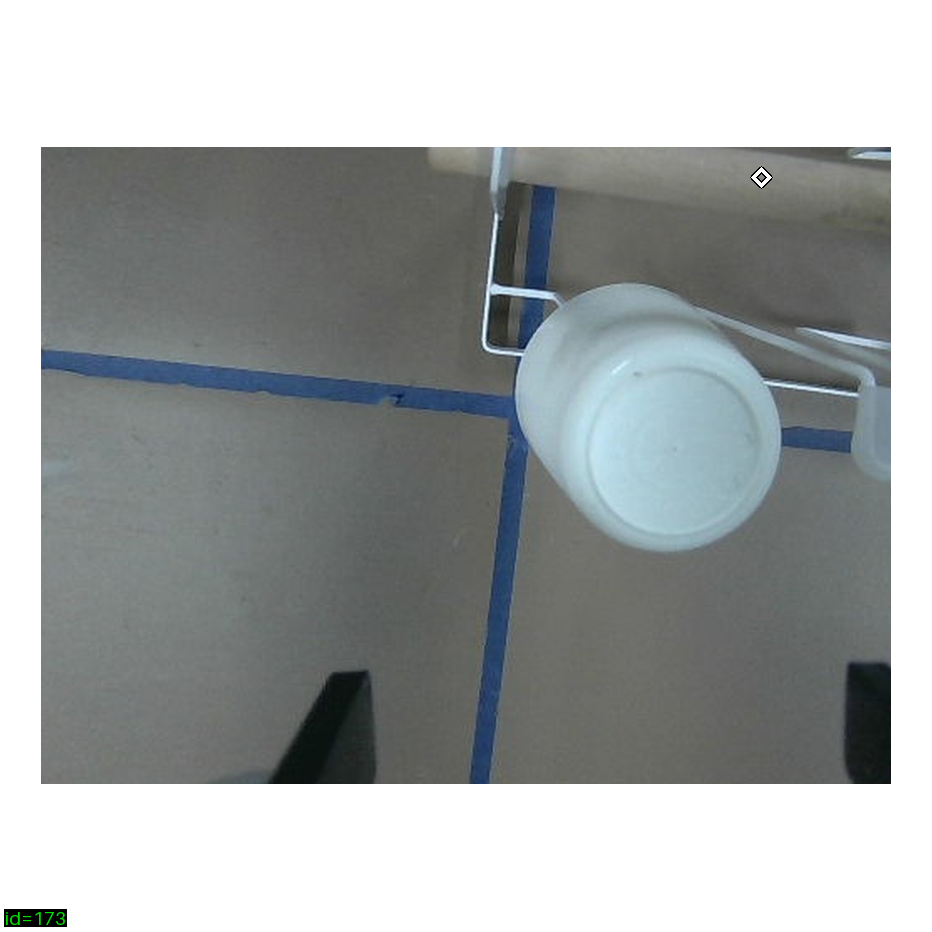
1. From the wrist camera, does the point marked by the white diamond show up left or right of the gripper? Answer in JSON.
{"value": "right"}
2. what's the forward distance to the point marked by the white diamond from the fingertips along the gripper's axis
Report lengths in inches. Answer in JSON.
{"value_in": 0.7}
